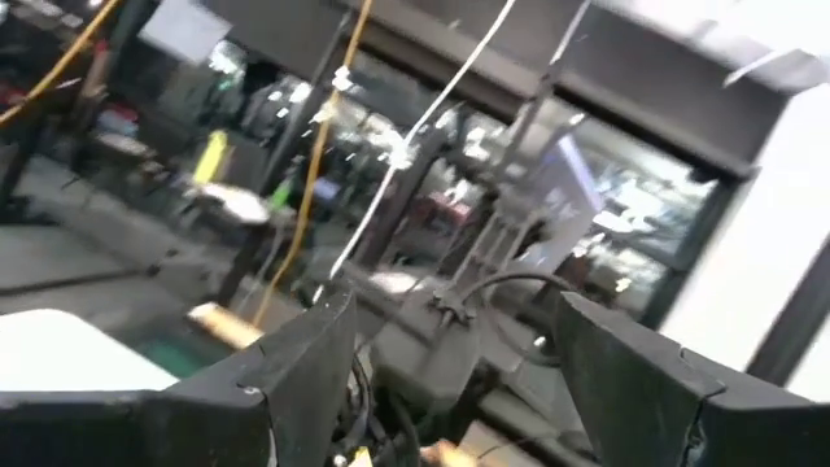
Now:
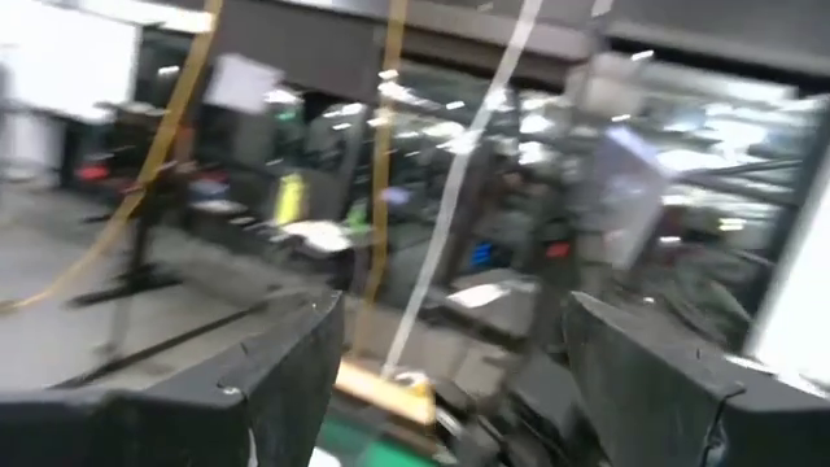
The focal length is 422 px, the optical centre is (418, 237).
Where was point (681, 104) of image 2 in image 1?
[602, 165]
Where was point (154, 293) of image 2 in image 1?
[22, 231]
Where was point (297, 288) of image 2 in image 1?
[199, 259]
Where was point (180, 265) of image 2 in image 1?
[61, 207]
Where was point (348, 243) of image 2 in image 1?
[267, 217]
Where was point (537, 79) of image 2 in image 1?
[489, 106]
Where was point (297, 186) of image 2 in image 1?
[224, 145]
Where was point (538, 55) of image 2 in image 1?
[494, 83]
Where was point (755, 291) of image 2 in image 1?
hidden
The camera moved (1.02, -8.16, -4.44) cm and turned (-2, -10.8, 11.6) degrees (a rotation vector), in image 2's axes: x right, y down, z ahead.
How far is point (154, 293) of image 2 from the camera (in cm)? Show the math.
In image 1: (22, 231)
Lens distortion: small
Corrected for the turn = (22, 231) rotated by (2, 10.8, -11.6) degrees = (155, 280)
Shift in y = 280 − 293 = -13 px
Pixels from centre = 280 − 237 = 43 px
Depth = (focal length × move down − pixels from centre × move ahead) / shift = (422 × (-8.16) − 43 × (-4.44)) / (-13) = (-3443.52 − (-190.92)) / (-13) = -3252.6 / (-13) = 250.2 cm
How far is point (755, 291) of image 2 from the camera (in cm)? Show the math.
In image 1: hidden, so can't triangulate
Depth by eye ≈ 284.2 cm
